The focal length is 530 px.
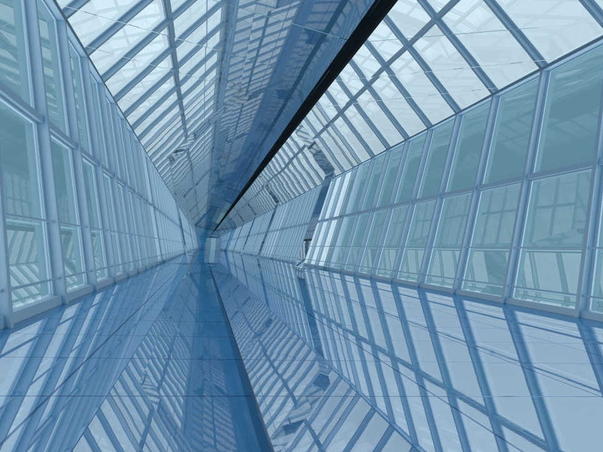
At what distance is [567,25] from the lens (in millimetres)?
7736

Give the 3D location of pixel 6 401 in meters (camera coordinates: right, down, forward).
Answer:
(-1.39, 0.78, 2.89)

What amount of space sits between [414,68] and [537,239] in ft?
105

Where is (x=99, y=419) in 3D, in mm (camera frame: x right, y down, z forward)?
(-877, 794, 2689)

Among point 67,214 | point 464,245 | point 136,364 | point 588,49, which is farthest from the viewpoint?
point 67,214

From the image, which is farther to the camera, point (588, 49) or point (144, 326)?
point (588, 49)

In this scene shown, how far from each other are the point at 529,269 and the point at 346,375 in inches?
1428

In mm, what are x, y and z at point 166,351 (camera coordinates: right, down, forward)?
(-970, 851, 4303)

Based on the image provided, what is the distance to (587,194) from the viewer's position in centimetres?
4054

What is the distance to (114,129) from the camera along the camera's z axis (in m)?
14.8

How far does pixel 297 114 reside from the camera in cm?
1210

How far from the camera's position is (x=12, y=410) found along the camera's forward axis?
2.75 m

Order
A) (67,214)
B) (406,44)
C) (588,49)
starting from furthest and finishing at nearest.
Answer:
(67,214), (588,49), (406,44)

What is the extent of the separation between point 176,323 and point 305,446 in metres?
3.50

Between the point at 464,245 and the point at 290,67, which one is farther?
the point at 464,245

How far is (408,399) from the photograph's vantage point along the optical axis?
3.26m

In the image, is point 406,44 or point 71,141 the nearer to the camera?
point 406,44

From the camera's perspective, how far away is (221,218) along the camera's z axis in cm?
6031

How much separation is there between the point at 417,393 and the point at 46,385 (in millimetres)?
2009

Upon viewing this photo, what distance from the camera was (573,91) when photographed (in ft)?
139

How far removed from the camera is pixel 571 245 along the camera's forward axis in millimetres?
39184

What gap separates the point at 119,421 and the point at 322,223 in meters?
21.9

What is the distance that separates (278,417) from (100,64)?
34.5 feet
